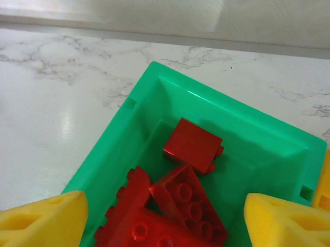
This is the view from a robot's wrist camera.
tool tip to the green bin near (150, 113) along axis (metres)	0.075
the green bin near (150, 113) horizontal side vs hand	left
